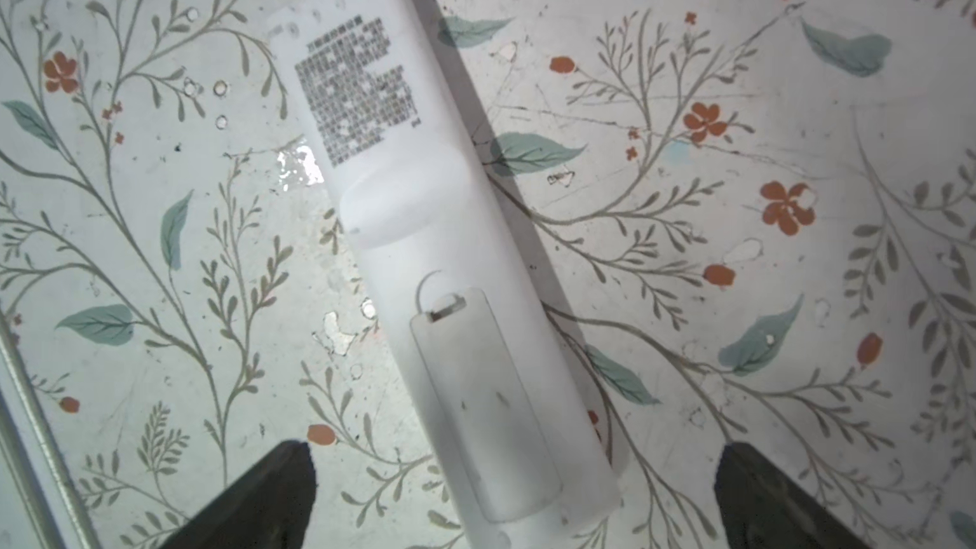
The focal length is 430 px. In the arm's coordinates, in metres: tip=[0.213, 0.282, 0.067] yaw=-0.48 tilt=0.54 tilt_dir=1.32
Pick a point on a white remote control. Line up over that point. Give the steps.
White remote control: at (531, 481)
Where the gripper would land: (525, 423)
Offset right in the picture ≈ 0.002 m
Offset up in the picture ≈ -0.016 m
Picture right, in the arm's axes = (cos(yaw), sin(yaw)) = (cos(-0.48), sin(-0.48)) = (0.887, -0.462)
Picture up, in the arm's axes = (-sin(yaw), cos(yaw)) = (0.462, 0.887)
Move = offset right * picture right + offset up * picture up = 0.002 * (0.887, -0.462) + (-0.016) * (0.462, 0.887) = (-0.006, -0.015) m
Goal = tip + move = (0.213, 0.282) + (-0.006, -0.015) = (0.207, 0.267) m
Distance to move = sqrt((-0.006)^2 + (-0.015)^2) = 0.016 m
Lined up already (within 0.02 m)? 0.016 < 0.02, so yes
